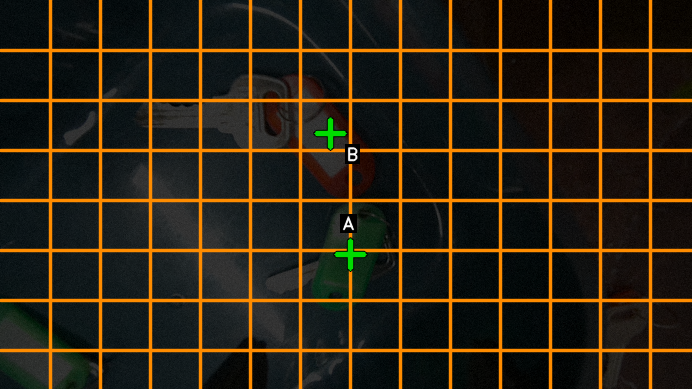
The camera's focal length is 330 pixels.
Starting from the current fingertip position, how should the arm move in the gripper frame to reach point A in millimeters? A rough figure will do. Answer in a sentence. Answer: 7 millimeters to the left, 3 millimeters up and 35 millimeters forward to get there.
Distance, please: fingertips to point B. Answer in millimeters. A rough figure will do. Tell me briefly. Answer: 67 millimeters from the fingertips.
